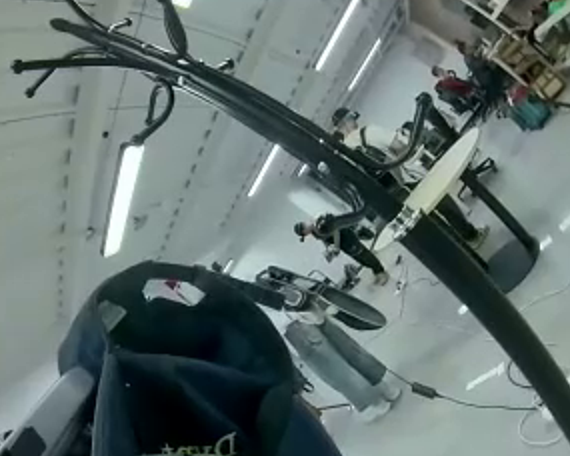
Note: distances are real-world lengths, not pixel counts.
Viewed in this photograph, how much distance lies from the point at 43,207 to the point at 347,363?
2.567m

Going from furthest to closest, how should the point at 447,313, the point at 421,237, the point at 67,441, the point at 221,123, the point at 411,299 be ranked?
the point at 221,123 > the point at 411,299 > the point at 447,313 > the point at 421,237 > the point at 67,441

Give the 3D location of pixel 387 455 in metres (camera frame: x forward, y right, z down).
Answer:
(1.474, 0.679, 1.243)

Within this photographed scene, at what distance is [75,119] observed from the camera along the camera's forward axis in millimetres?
1881

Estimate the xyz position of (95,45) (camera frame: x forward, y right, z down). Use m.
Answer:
(0.491, -0.325, -0.373)

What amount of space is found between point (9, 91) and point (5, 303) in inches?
76.47

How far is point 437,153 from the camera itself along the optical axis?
16.309ft

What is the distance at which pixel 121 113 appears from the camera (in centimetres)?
226.5

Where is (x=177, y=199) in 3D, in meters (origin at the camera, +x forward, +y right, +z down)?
(3.967, -1.412, -0.433)

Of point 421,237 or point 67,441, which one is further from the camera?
point 421,237

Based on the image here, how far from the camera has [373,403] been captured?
1829 millimetres

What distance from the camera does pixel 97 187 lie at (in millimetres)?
2448

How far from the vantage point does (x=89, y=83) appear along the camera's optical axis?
175.9 centimetres

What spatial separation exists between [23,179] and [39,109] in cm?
53.0

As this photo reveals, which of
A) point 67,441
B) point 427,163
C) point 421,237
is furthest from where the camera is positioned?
point 427,163

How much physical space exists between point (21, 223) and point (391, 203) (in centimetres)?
259.6

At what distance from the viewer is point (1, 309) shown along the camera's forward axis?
6.386ft

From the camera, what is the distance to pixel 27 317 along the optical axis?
7.649 ft

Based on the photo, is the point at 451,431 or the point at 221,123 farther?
the point at 221,123

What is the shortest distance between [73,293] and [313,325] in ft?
8.657

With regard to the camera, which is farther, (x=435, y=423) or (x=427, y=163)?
(x=427, y=163)

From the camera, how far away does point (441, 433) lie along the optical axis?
4.450 ft

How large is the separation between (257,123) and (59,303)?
358.6 centimetres
